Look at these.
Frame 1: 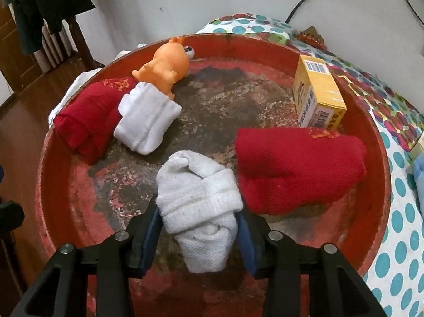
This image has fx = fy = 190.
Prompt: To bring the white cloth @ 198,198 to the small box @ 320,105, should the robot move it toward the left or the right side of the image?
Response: Right.

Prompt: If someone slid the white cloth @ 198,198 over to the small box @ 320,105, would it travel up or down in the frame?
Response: Up.

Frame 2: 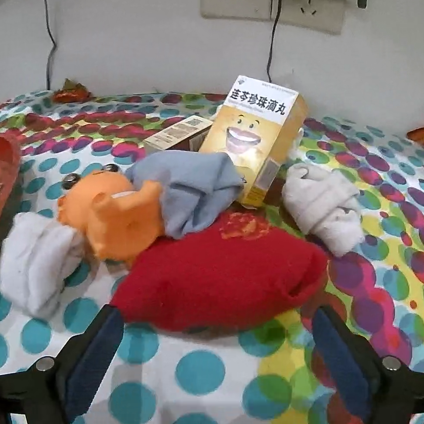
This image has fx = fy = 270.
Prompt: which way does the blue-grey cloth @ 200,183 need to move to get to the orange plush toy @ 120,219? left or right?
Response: Left.

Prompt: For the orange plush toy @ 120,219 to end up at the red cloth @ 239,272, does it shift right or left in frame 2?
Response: Right.

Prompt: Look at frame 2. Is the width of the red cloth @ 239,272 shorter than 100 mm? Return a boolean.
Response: True

